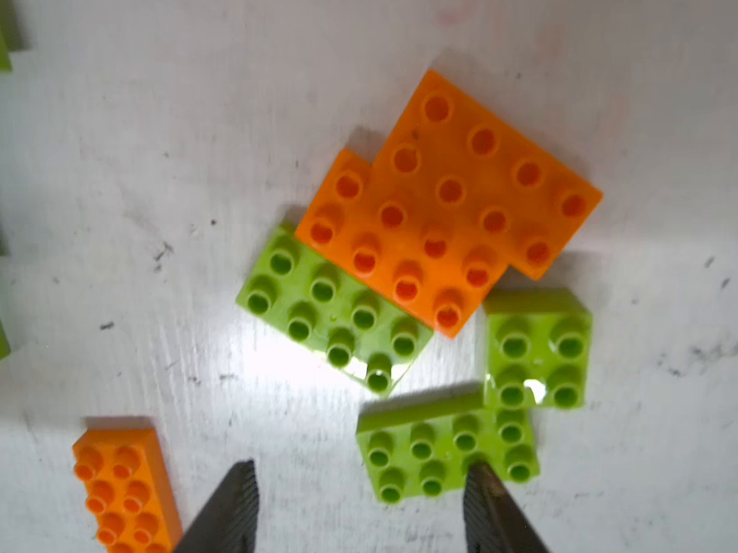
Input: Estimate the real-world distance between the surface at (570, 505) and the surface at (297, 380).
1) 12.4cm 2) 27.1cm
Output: 1
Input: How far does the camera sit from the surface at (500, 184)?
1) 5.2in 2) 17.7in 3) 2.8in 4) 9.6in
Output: 1
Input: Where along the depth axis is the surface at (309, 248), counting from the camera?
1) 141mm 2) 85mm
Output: 1
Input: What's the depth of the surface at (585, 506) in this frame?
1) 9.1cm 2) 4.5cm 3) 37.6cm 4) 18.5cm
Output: 4
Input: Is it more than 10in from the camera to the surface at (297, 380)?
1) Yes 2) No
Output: 2
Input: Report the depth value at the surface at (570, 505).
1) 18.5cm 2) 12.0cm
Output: 1
